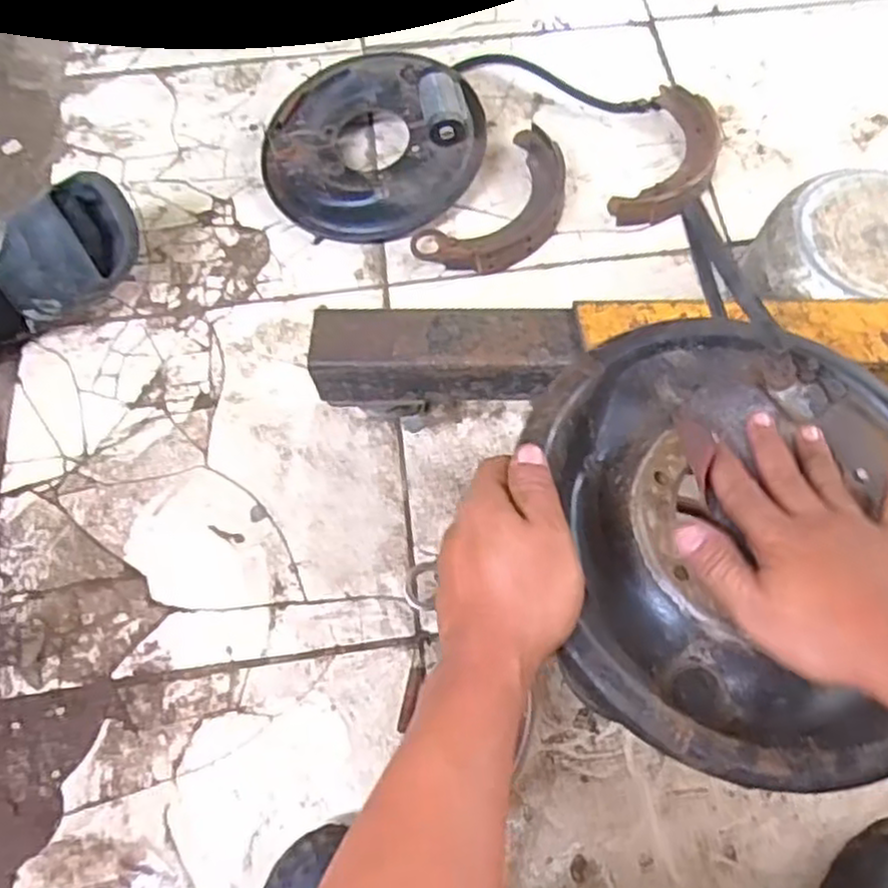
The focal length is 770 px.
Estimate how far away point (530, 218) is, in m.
0.902
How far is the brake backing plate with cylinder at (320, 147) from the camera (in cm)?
93.2
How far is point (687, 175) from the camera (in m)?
0.934
